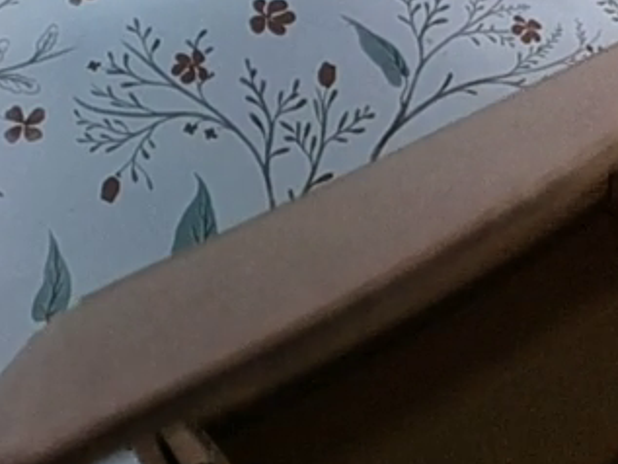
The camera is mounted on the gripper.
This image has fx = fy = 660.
[request] Roughly how far is the surface at x=400, y=90 from the surface at x=418, y=328 in the actual scene?
[reply] 8.3 cm
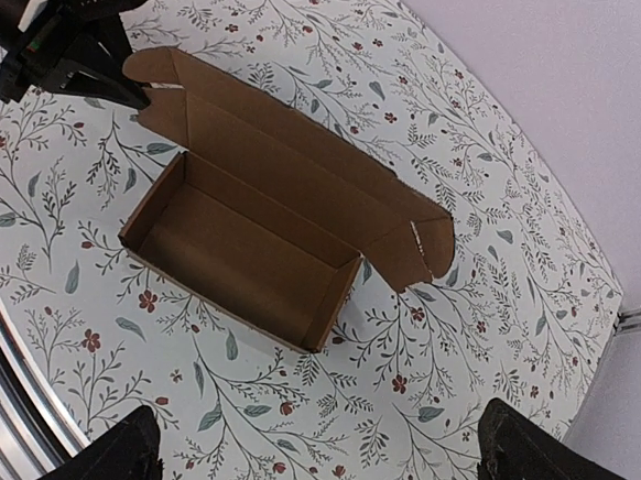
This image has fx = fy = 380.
[request] Roughly how far is the surface at x=117, y=301 from the surface at x=51, y=454 in the actual scene?
[reply] 15.6 cm
